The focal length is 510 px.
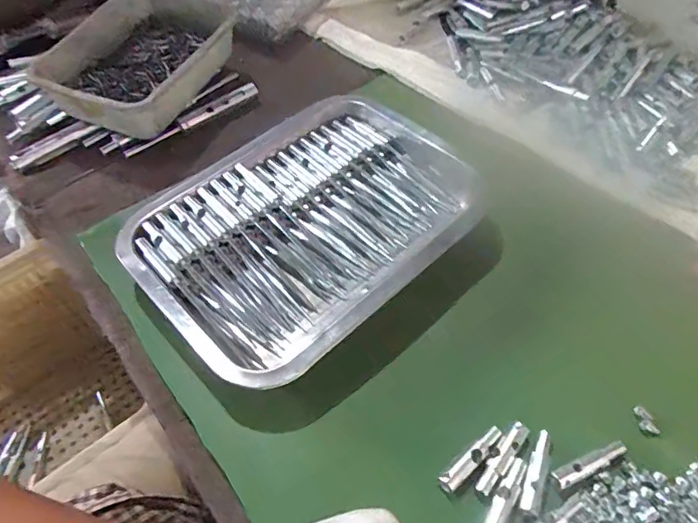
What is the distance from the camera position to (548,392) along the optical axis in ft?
1.541

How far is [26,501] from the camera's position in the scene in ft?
0.939

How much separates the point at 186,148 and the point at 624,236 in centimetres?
40.2

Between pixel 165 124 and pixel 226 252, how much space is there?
17.6 centimetres

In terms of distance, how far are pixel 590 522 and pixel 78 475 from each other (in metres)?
0.403

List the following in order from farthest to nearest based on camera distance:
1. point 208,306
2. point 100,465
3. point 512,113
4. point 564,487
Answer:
point 512,113
point 100,465
point 208,306
point 564,487

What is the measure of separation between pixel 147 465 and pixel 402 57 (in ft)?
1.520

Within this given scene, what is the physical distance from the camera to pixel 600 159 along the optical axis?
0.465 metres

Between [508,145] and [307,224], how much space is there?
0.698 feet

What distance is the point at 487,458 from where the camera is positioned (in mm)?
309

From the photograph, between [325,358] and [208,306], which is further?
[208,306]

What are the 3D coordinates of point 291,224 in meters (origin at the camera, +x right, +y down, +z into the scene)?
(-0.048, -0.030, 0.412)

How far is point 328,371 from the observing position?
31.4 centimetres

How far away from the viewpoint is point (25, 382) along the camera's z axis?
0.927 m

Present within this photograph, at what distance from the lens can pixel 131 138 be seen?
470 millimetres

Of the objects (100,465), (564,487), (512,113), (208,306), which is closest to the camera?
(564,487)

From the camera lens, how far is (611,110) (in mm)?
493

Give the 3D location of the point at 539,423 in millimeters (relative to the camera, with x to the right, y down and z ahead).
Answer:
(172, 147, 463)

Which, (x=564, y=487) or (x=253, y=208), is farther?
(x=253, y=208)

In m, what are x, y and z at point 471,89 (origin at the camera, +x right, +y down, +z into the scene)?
(0.123, -0.173, 0.523)

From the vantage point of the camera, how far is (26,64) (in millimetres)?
497

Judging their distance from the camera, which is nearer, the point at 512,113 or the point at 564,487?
the point at 564,487

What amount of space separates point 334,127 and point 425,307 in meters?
0.196
